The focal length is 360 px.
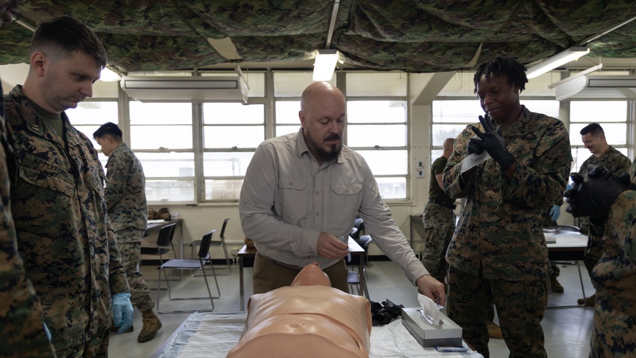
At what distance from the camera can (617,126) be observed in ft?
21.4

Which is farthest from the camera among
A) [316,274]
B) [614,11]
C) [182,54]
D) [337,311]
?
[182,54]

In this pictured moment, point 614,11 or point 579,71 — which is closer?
point 614,11

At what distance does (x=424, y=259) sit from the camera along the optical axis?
13.0 feet

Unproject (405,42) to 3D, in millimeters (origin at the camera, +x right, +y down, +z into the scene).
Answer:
(686, -1062, 2850)

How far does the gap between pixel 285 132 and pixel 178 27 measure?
391cm

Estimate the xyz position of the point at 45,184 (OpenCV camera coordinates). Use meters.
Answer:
(-0.81, 0.02, 1.08)

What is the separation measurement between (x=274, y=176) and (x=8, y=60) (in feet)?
8.59

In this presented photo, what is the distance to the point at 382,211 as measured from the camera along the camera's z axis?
66.7 inches

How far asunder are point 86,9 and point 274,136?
399 centimetres

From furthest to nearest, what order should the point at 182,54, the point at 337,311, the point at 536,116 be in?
the point at 182,54 → the point at 536,116 → the point at 337,311

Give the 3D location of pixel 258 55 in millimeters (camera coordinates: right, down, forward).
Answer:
(-505, -1039, 3076)

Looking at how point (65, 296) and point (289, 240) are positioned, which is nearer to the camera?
point (65, 296)

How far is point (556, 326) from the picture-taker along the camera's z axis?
10.8 feet

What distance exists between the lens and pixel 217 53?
124 inches

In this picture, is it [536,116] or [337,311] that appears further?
[536,116]

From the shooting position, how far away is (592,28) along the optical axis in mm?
2461

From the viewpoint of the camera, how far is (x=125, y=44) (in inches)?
109

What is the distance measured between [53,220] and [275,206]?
0.80 meters

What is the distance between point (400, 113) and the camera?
638cm

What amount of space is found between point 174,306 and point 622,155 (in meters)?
5.10

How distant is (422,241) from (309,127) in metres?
5.09

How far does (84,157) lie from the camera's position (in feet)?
4.24
